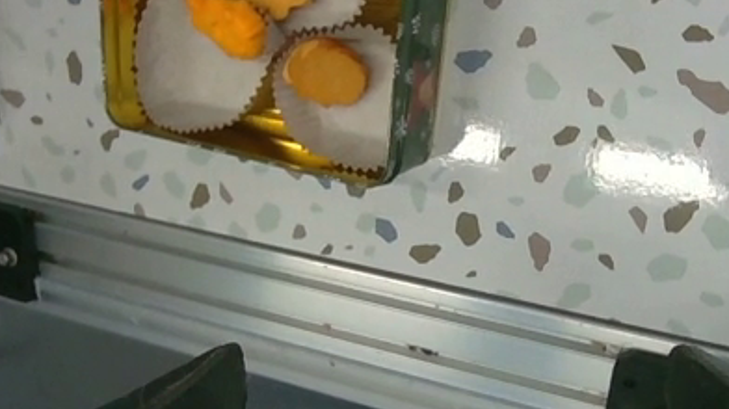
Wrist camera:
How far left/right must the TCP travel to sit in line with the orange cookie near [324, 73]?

Left: 6.8 centimeters.

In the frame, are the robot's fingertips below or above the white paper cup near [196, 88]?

Below.

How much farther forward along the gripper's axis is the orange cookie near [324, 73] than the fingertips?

23.1 centimeters.

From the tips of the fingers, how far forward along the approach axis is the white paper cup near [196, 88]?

26.7 centimeters.

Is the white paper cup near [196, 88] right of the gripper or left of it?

Left.

